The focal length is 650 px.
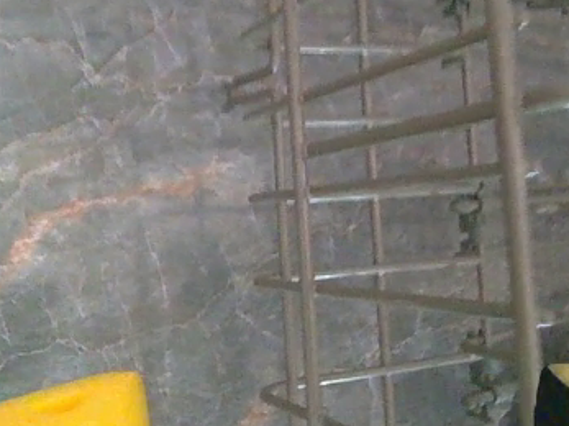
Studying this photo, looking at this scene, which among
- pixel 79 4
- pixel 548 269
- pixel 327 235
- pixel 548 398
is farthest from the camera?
pixel 548 269

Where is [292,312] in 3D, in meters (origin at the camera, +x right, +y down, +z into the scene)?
(0.004, 0.042, 0.282)

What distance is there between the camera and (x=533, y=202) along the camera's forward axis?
36.1 centimetres

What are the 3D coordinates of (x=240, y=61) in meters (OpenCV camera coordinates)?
(-0.019, -0.066, 0.277)

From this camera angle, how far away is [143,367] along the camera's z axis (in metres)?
0.251

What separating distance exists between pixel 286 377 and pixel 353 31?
16.3cm

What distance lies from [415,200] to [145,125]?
0.139 metres

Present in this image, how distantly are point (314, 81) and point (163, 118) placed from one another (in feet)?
0.245

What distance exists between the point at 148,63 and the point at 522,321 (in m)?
0.186

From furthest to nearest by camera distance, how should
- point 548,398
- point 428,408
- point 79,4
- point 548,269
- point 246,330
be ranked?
point 548,269 → point 428,408 → point 246,330 → point 79,4 → point 548,398

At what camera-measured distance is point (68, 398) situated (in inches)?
3.39

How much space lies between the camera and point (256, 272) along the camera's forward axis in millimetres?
276

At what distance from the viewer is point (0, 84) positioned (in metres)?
0.231

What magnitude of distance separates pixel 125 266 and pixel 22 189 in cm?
4.6

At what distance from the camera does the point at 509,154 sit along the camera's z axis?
0.123 meters

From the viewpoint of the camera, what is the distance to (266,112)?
254 mm

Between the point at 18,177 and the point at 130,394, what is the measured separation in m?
0.163

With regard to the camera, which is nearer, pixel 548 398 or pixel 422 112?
pixel 548 398

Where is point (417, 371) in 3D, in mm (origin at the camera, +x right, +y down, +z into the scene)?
(65, 76, 314)

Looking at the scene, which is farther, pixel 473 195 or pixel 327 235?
pixel 473 195

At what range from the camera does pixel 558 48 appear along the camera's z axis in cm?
38.4

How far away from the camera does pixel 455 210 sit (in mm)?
330

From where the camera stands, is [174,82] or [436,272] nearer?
[174,82]
